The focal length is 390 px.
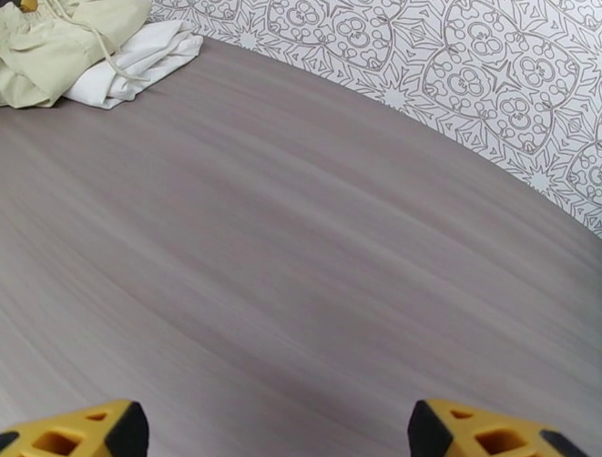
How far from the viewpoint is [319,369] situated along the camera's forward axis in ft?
0.789

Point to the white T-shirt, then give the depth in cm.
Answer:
[146,63], 40.8 cm

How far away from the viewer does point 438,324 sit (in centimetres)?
28.1

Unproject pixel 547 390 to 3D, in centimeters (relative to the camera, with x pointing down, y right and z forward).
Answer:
(14.0, 21.8, 25.5)

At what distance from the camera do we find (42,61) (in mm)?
353

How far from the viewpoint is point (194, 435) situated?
0.638ft

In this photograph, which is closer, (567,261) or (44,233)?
(44,233)

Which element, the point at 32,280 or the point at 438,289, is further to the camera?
the point at 438,289

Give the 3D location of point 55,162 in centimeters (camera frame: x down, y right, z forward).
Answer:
(-6.5, -23.6, 30.8)

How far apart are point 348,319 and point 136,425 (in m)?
0.204

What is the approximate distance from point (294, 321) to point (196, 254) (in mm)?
88

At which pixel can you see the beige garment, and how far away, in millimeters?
(37,45), 348 millimeters

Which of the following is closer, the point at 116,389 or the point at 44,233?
the point at 116,389

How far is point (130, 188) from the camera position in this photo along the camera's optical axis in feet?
1.003

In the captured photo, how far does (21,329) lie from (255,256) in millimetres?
187

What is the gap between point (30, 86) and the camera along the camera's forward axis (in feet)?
1.155

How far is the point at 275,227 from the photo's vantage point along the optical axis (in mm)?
311

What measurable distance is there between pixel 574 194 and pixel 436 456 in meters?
0.531

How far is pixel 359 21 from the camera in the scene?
1.492ft
